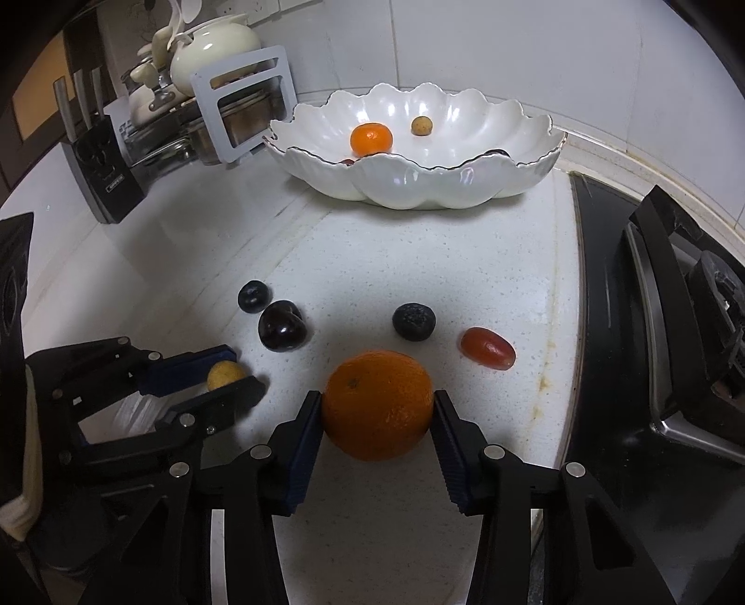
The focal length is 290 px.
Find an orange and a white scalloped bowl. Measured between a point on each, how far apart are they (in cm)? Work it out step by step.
Orange: at (376, 404), depth ≈ 9.7 cm
White scalloped bowl: at (394, 183), depth ≈ 16.0 cm
Offset in the image plane ≈ 11.2 cm
Depth offset = 16.0 − 9.7 = 6.3 cm
Total distance = √(offset in the image plane² + depth offset²) = √(11.2² + 6.3²) = 12.9 cm
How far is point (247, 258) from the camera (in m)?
0.211
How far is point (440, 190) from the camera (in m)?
0.165
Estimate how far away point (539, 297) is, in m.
0.161
